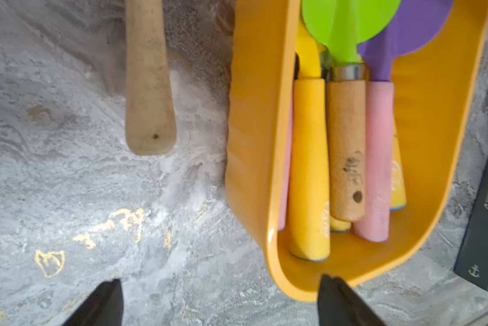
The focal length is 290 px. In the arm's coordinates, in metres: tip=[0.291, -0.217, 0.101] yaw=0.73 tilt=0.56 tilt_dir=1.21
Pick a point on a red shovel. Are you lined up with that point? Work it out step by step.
Red shovel: at (148, 44)
Spot straight below the gripper: (147, 187)
Gap right in the image: about -0.005 m
Gap up in the image: about 0.073 m
Image right, in the arm's axes = (cos(yaw), sin(yaw)) = (cos(0.73), sin(0.73)) = (0.745, 0.667)
Image up, in the arm's axes = (-sin(yaw), cos(yaw)) = (-0.667, 0.745)
Move = gap right * image right + gap up * image up = -0.005 * (0.745, 0.667) + 0.073 * (-0.667, 0.745) = (-0.052, 0.051) m
Goal = tip + move = (0.291, -0.217) + (-0.052, 0.051) = (0.239, -0.166) m
Length of the move = sqrt((-0.052)^2 + 0.051^2) = 0.073 m
Lined up (within 0.02 m)? 0.073 >= 0.02, so no
